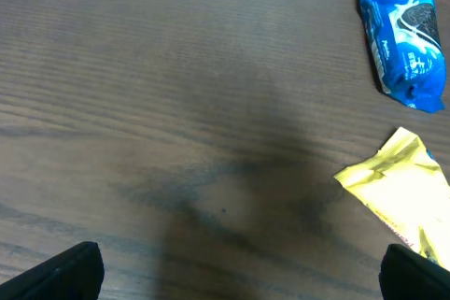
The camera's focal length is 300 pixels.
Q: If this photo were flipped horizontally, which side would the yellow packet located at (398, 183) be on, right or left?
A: Left.
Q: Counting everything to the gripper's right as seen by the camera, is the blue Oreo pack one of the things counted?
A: Yes.
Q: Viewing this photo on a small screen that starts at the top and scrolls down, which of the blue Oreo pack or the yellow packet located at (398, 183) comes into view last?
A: The yellow packet.
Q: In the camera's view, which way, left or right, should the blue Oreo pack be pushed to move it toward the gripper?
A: Left.
